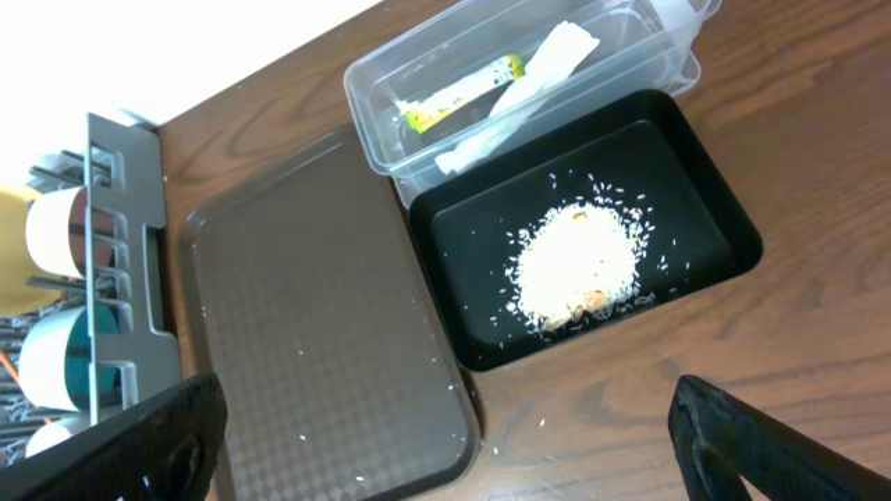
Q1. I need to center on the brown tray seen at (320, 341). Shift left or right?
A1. Left

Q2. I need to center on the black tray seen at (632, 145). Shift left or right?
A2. Right

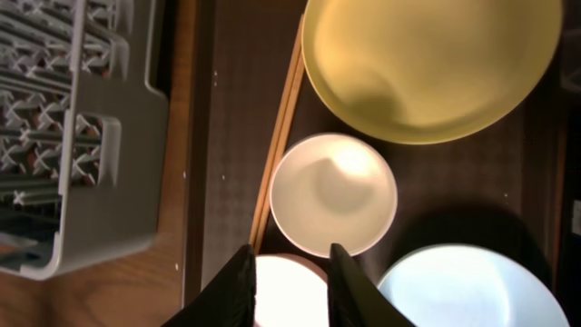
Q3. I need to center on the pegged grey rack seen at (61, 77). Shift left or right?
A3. Left

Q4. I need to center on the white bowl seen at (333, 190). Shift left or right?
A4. Right

